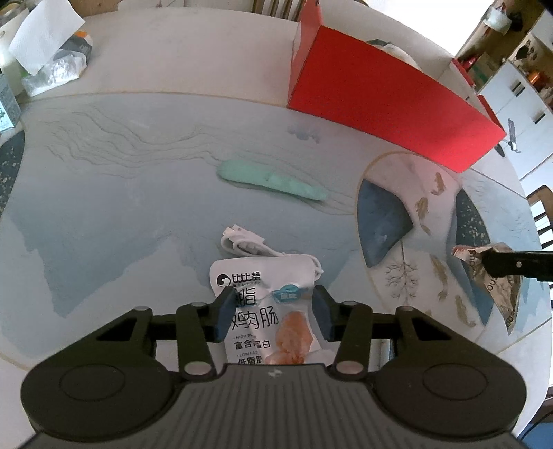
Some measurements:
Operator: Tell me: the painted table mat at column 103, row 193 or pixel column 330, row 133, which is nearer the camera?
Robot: the painted table mat at column 103, row 193
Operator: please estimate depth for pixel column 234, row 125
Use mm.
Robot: 234 mm
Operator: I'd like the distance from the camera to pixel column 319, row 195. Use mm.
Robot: 217 mm
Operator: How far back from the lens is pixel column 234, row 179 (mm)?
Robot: 205 mm
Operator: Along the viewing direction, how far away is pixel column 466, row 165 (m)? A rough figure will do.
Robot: 0.28 m
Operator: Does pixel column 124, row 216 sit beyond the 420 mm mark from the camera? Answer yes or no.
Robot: no
